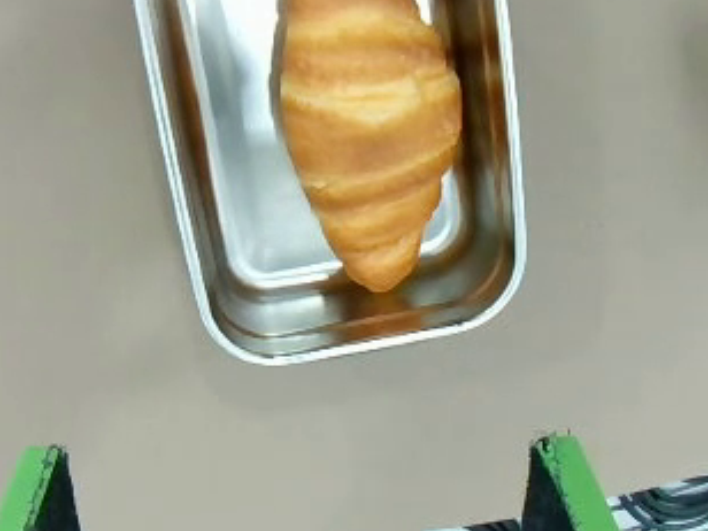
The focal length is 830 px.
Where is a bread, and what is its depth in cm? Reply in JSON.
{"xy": [368, 83], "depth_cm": 29.3}
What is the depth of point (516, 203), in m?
0.313
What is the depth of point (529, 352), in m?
0.390
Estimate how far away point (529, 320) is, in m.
0.383
